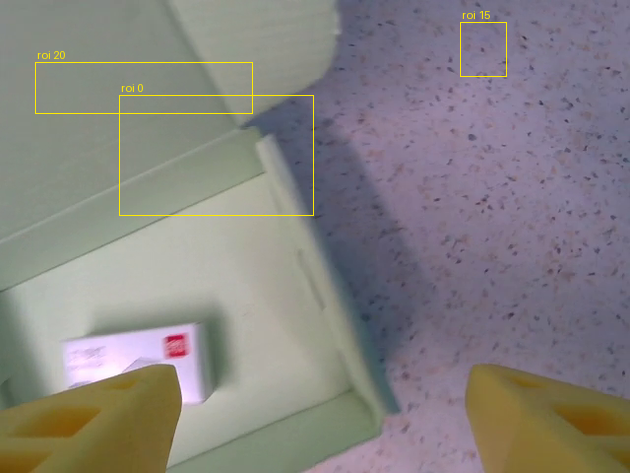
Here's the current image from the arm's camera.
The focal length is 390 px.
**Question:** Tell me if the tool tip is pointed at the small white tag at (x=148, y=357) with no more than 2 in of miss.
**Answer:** No

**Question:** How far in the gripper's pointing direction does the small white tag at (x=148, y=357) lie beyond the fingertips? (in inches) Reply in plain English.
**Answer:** About 1.7 in, forward only.

